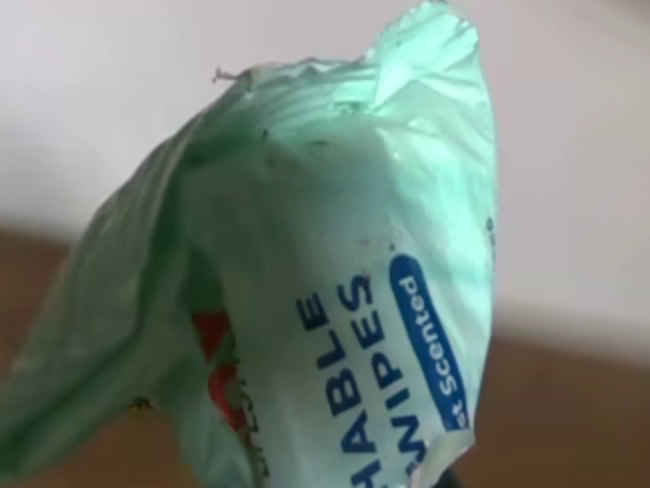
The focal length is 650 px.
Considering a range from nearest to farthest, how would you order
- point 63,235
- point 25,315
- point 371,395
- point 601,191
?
point 371,395, point 25,315, point 63,235, point 601,191

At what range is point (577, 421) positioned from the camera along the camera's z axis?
689mm

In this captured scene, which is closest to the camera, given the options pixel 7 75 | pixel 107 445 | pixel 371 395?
pixel 371 395

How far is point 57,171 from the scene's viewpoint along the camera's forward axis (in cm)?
49.7

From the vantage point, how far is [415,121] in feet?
0.35

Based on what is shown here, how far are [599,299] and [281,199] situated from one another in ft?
2.46

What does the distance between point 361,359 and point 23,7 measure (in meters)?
0.40

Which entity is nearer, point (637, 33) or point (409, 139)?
point (409, 139)

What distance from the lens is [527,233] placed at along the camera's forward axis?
0.64m

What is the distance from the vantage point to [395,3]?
42.8 cm

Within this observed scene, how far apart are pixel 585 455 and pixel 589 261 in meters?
0.20

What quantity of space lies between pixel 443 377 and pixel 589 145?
0.53 metres

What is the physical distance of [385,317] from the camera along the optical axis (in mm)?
82

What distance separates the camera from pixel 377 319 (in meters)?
0.08

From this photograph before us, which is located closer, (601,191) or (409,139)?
(409,139)

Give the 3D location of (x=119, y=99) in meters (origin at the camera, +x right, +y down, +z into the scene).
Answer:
(-0.144, -0.102, 0.455)

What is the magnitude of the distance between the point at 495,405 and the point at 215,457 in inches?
24.38

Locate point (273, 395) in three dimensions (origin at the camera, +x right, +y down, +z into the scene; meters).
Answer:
(-0.006, 0.018, 0.076)

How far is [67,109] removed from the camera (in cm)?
45.7

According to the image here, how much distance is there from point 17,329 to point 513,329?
1.691ft

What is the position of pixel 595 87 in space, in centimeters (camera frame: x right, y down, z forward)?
(21.1, -12.3, 50.8)

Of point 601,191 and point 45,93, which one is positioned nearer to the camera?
point 45,93

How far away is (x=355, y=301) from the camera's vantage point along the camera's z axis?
82 mm
